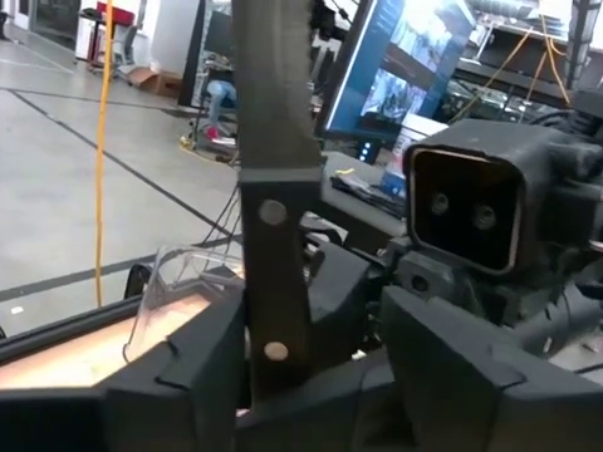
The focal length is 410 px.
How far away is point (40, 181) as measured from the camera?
2706 millimetres

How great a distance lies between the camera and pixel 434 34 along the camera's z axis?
107.0cm

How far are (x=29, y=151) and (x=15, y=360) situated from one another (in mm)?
3328

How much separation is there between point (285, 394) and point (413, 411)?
3.6cm

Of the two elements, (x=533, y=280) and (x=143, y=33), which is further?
(x=143, y=33)

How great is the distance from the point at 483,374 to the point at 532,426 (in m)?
0.01

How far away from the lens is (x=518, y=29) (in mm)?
4331

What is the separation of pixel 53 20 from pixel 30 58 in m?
0.92

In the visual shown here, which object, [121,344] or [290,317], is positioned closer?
[290,317]

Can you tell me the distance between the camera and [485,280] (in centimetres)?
15.7

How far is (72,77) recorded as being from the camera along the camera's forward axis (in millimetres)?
5146

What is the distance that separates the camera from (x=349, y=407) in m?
0.11

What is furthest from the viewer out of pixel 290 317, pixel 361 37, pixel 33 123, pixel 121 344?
pixel 33 123

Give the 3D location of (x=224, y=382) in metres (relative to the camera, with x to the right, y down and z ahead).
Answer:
(-0.015, 0.030, 0.076)

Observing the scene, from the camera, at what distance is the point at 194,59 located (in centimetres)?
538.6

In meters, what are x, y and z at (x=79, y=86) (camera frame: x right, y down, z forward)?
(-2.847, -1.798, 5.020)

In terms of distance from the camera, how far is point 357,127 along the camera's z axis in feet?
3.15

